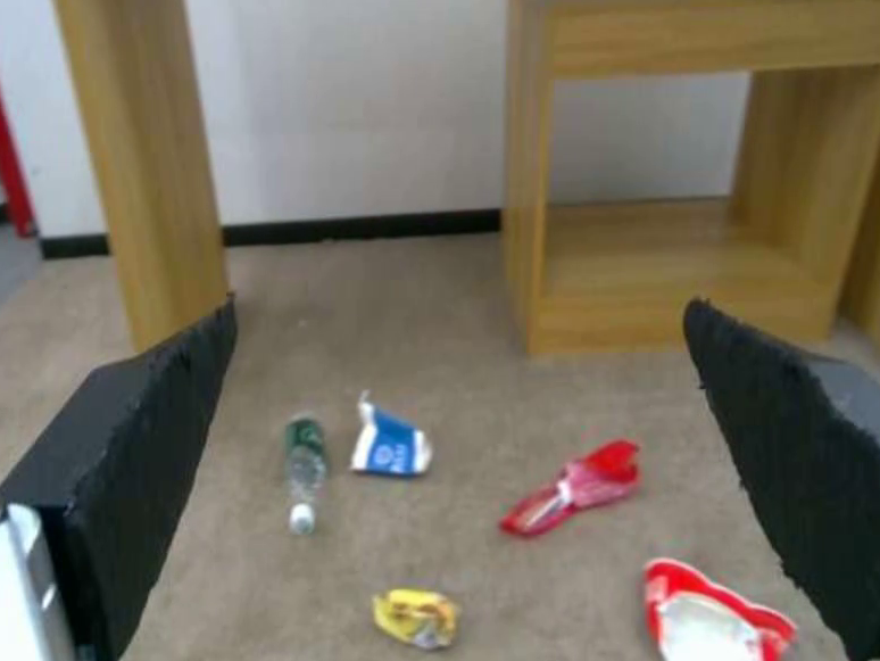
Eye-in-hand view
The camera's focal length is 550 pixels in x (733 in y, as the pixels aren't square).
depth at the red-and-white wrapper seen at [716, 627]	58.5 centimetres
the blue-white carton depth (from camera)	83.6 centimetres
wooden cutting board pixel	wooden cutting board not found
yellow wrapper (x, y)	[417, 616]
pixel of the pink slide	can't see any pink slide
